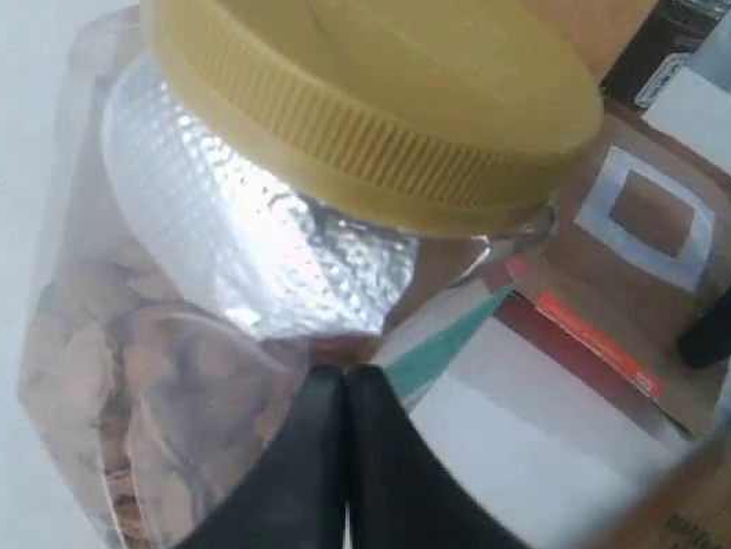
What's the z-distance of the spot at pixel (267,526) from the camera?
0.072 m
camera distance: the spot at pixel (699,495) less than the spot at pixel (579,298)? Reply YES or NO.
YES
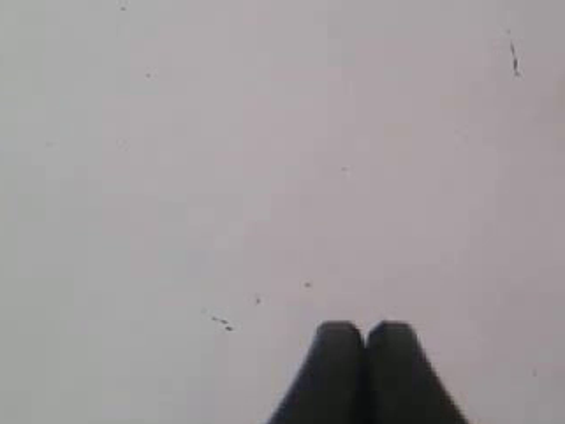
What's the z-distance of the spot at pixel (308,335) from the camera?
0.305 m
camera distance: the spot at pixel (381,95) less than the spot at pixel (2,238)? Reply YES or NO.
NO
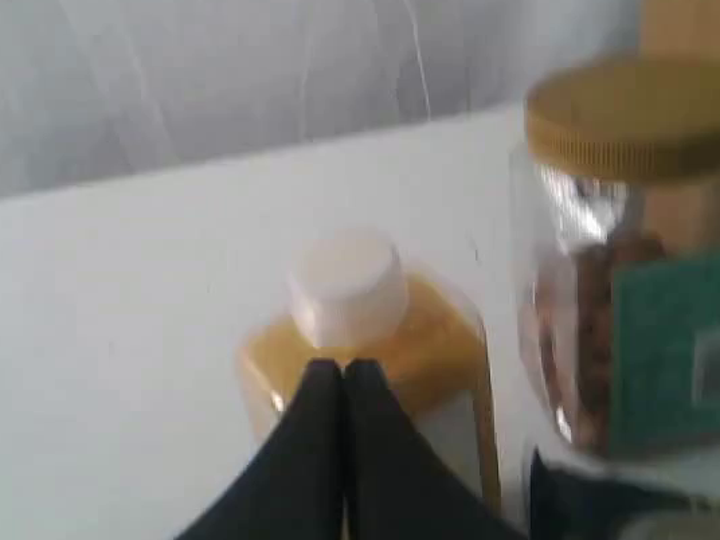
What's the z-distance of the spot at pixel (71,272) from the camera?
0.580 m
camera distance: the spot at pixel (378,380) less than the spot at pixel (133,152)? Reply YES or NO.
YES
